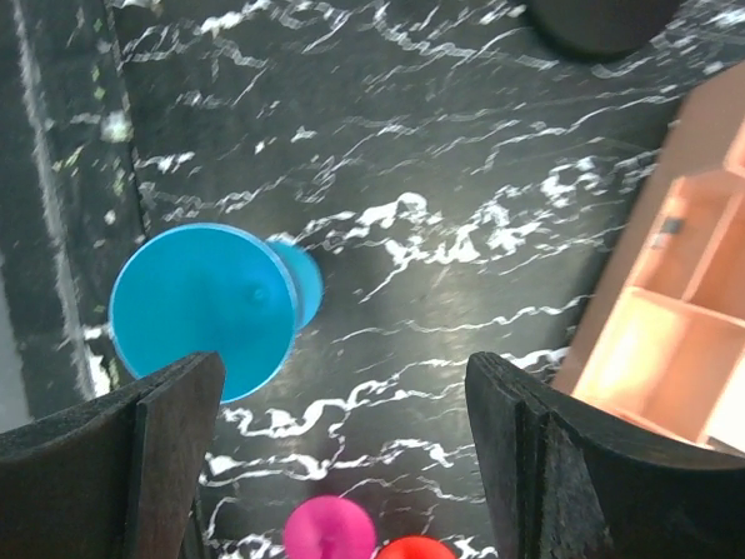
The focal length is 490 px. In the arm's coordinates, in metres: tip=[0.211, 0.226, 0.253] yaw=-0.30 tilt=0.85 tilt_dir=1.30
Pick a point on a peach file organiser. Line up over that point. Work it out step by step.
Peach file organiser: at (674, 318)
Spot straight below the gripper: (356, 317)
Error right in the image ≈ 0.232 m
Error up in the image ≈ 0.002 m
Image right, in the arm's axes = (cos(yaw), sin(yaw)) = (cos(-0.30), sin(-0.30)) = (0.955, -0.296)
Image up, in the arm's axes = (-sin(yaw), cos(yaw)) = (0.296, 0.955)
Move = error right · image right + error up · image up = 0.232 · (0.955, -0.296) + 0.002 · (0.296, 0.955) = (0.222, -0.067) m
Goal = tip + move = (0.211, 0.226) + (0.222, -0.067) = (0.433, 0.159) m
Distance to move = √(0.222² + (-0.067)²) = 0.232 m
Already lined up (within 0.02 m)? 0.232 ≥ 0.02, so no
